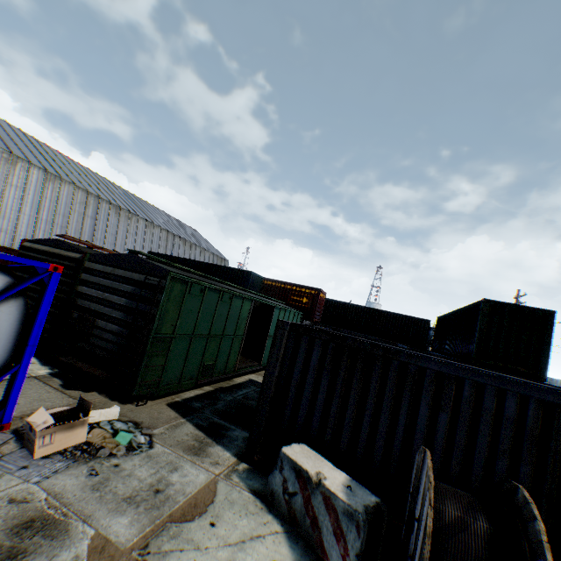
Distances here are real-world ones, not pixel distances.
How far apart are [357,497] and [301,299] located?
21034 mm

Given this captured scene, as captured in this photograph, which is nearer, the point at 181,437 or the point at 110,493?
the point at 110,493

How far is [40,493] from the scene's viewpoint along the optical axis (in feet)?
12.6

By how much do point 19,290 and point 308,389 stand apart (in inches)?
220

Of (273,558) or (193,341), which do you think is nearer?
(273,558)

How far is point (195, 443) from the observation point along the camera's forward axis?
19.8 feet

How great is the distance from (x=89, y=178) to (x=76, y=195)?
8118 mm

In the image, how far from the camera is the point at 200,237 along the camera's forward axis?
61.3m

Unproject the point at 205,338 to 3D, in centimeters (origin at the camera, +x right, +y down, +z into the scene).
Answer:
(-248, 193, 929)

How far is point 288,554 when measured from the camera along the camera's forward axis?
384 centimetres

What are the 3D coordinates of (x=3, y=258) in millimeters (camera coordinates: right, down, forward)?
(-4433, -358, 4496)

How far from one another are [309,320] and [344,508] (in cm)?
2058

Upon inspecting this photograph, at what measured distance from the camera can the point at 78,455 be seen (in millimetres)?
4770

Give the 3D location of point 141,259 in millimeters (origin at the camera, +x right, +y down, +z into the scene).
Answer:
(-3835, -569, 7742)

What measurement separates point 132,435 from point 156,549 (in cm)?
278

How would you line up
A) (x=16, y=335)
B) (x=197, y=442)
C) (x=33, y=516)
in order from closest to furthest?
(x=33, y=516)
(x=16, y=335)
(x=197, y=442)

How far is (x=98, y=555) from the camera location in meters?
3.20

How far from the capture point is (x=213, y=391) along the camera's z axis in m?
9.62

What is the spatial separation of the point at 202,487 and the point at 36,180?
34.9m

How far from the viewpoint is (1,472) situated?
4.01m

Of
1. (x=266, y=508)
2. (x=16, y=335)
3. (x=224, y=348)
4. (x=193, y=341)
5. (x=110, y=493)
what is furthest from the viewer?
(x=224, y=348)

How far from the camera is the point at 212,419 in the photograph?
7.43 meters

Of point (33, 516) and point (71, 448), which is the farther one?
point (71, 448)
